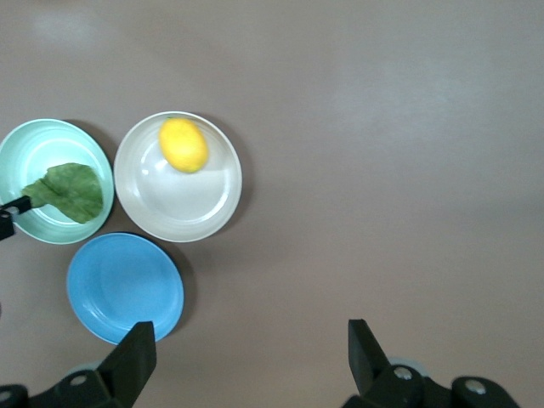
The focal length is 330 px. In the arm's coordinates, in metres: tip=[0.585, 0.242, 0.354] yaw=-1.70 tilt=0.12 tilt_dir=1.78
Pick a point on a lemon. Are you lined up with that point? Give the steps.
Lemon: pixel (182, 142)
Going straight down, the gripper lands at: (290, 208)
Gap right in the image ≈ -0.144 m
Gap up in the image ≈ 0.101 m
Image right, in the arm's axes = (cos(yaw), sin(yaw)) = (cos(-1.70), sin(-1.70)) = (-0.129, -0.992)
Image up, in the arm's axes = (-sin(yaw), cos(yaw)) = (0.992, -0.129)
Move = gap right × image right + gap up × image up = -0.144 × (-0.129, -0.992) + 0.101 × (0.992, -0.129) = (0.119, 0.130) m
Target = tip + move = (0.585, 0.242) + (0.119, 0.130) = (0.704, 0.372) m
Length of the move = √(0.119² + 0.130²) = 0.176 m
Lined up (within 0.02 m)? 0.176 ≥ 0.02, so no
